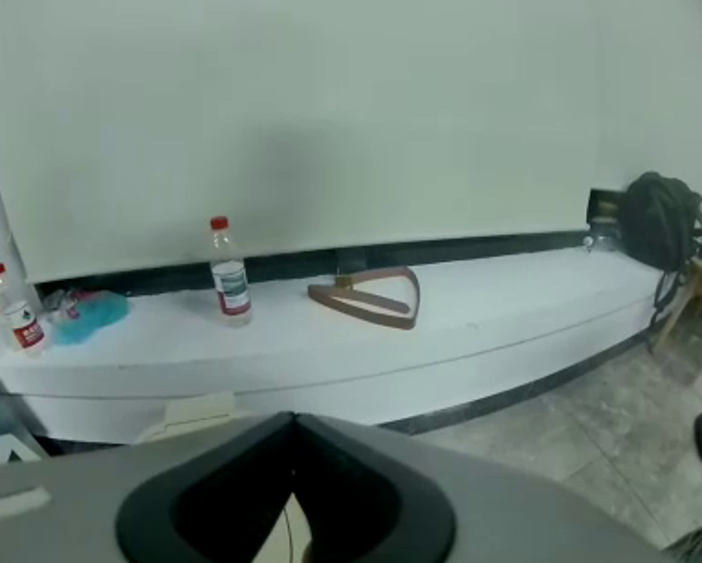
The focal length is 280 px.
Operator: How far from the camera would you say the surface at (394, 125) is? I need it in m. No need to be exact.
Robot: The distance from the camera to the surface at (394, 125) is 0.55m.
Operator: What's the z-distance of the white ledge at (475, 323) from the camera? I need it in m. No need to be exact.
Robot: The distance from the camera to the white ledge at (475, 323) comes out to 0.58m.
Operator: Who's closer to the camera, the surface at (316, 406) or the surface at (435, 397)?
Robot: Of the surface at (316, 406) and the surface at (435, 397), the camera is closer to the surface at (316, 406).
